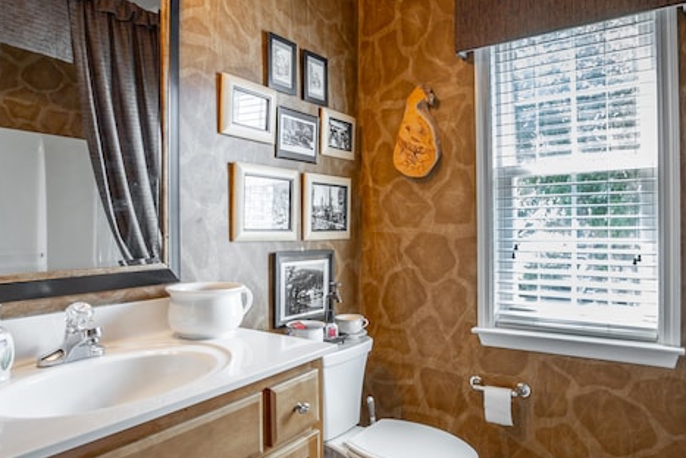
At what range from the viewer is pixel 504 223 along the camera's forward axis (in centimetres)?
216

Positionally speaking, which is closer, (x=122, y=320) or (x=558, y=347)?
(x=122, y=320)

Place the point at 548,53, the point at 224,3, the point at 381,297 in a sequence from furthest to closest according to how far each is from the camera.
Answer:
the point at 381,297 > the point at 548,53 > the point at 224,3

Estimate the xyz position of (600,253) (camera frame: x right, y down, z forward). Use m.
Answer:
(1.00, 0.09, 1.95)

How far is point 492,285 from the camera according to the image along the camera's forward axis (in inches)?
84.9

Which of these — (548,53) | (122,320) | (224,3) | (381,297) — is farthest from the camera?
(381,297)

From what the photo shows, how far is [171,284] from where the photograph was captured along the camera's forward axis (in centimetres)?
152

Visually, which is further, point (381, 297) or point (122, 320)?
point (381, 297)

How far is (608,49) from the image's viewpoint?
194 cm

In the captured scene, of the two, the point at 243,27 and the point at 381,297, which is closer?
the point at 243,27

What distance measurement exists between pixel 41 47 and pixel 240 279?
0.98 metres

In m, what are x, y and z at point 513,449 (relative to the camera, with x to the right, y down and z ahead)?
(0.72, 0.93, 2.11)

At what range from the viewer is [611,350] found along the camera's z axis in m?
1.90

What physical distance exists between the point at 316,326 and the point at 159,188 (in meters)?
0.80

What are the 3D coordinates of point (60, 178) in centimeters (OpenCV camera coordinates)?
(-75, -14, 123)

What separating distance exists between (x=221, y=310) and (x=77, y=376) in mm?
407

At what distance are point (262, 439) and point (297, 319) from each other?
35.7 inches

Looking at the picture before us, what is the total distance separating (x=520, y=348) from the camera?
208 cm

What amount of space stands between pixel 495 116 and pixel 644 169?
23.7 inches

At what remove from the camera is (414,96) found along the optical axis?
227 cm

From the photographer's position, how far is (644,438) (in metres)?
1.86

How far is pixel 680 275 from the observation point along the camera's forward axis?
180 centimetres

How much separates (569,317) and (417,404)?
803mm
